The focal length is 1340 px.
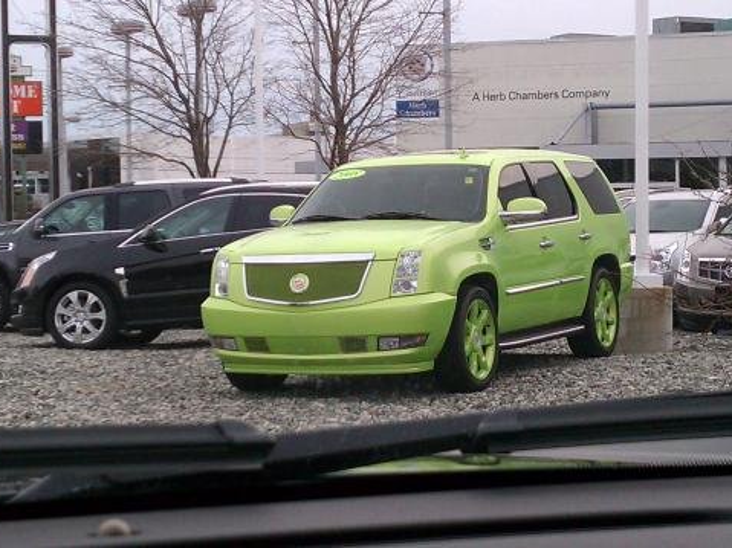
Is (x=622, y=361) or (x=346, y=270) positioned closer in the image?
(x=346, y=270)

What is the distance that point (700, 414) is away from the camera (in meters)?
2.36

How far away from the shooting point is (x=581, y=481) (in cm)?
212

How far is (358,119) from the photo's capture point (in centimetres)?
2507

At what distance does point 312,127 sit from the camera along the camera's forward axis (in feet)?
83.2

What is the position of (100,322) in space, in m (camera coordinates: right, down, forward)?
(-2.56, 0.47, 12.90)

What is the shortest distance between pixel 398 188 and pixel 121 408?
2.64 meters

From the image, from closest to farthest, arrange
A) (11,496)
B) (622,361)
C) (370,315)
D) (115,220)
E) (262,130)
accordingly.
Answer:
(11,496) → (370,315) → (622,361) → (115,220) → (262,130)

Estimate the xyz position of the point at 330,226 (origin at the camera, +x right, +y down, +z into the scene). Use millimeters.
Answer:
(-252, -340, 9614)

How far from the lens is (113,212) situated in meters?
15.1

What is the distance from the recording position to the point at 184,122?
26183mm

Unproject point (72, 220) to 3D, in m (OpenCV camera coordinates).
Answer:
(-3.34, -0.61, 15.27)

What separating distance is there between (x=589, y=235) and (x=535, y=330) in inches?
45.7

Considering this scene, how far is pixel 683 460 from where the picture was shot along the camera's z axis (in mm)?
2250

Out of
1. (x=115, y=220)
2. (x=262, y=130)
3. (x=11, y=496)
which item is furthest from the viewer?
(x=262, y=130)

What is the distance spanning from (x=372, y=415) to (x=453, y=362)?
0.77 m

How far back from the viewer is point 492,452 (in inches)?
88.2

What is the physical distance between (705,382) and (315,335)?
2967mm

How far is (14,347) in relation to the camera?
1370 cm

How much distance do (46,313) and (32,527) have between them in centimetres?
1145

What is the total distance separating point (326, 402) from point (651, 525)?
285 inches

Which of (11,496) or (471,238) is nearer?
(11,496)

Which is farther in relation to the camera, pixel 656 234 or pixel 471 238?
pixel 656 234
